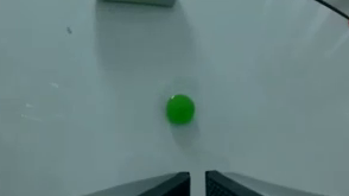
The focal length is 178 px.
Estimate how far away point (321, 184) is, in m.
0.200
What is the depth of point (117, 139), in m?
0.152
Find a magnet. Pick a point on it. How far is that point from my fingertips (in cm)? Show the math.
Where the fingertips would meet: at (206, 160), depth ~ 11.0 cm
Magnet: at (179, 109), depth ~ 17.6 cm
Forward = object depth - fingertip depth = 17.6 - 11.0 = 6.6 cm
Right of the fingertips ~ -2.3 cm
Down from the fingertips ~ -2.2 cm
Straight-line distance = sqrt(forward**2 + right**2 + down**2) = sqrt(6.6**2 + (-2.3)**2 + (-2.2)**2) = 7.3 cm
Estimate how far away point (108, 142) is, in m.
0.148
